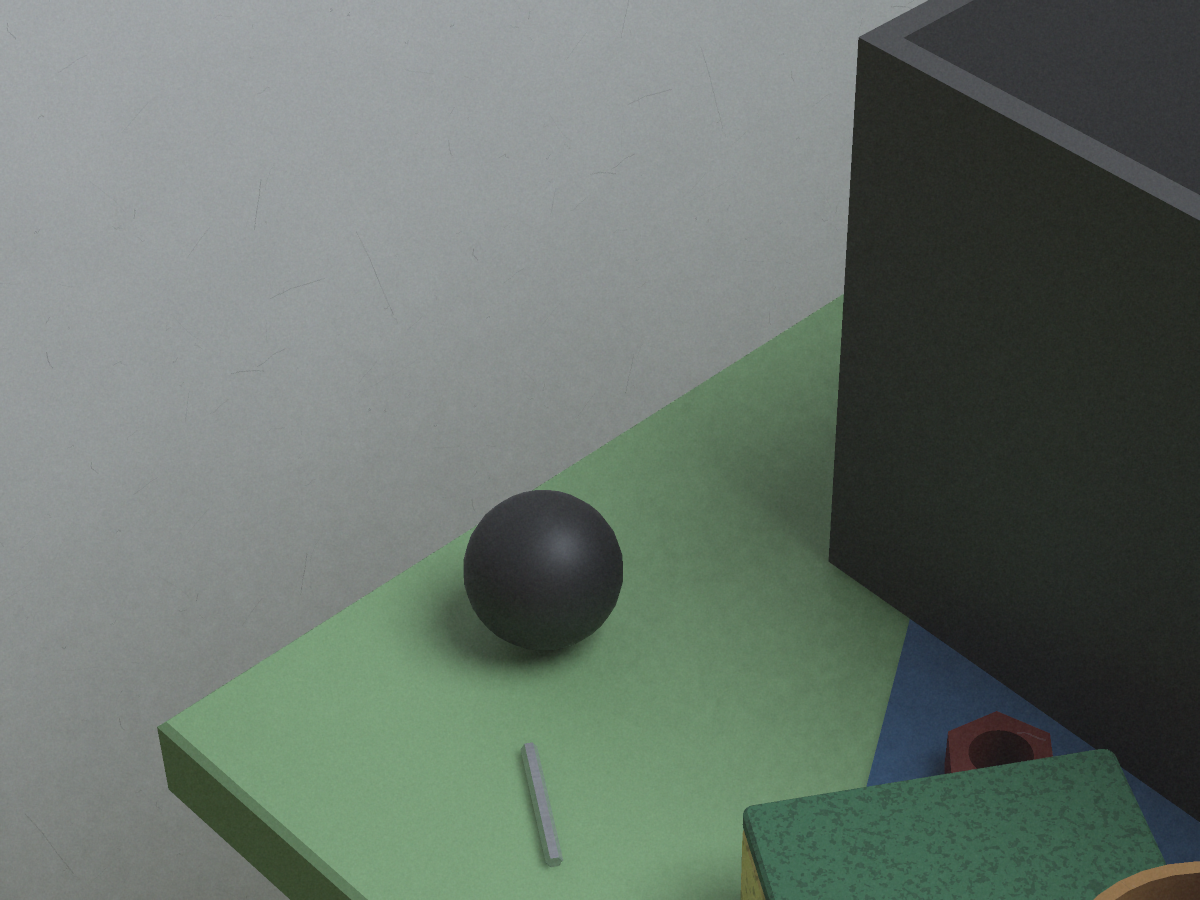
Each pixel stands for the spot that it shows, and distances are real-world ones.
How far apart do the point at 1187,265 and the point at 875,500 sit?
150mm

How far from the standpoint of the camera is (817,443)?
2.511ft

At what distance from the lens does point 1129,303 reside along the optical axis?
0.585 metres

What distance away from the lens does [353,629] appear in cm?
71.0

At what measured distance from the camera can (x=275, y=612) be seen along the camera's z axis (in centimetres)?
117.2

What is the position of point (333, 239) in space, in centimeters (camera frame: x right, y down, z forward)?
(-11.1, -8.7, 108.1)

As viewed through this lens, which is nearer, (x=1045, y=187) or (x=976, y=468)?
(x=1045, y=187)

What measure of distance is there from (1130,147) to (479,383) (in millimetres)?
527

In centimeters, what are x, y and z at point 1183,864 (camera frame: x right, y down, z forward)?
(12.1, 8.6, 54.1)

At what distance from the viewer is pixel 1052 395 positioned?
0.620 metres

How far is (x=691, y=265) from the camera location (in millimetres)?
1270

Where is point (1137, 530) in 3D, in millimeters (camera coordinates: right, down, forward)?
(128, 19, 619)

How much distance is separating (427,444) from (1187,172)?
519mm

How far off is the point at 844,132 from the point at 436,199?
27.9 cm

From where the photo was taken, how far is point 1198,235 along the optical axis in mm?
559

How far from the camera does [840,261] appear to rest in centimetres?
136.3

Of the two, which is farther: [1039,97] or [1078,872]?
[1039,97]

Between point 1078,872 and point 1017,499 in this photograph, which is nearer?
point 1078,872

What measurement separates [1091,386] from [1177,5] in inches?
5.47

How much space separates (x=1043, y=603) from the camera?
659mm

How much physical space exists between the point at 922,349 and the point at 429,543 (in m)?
0.605
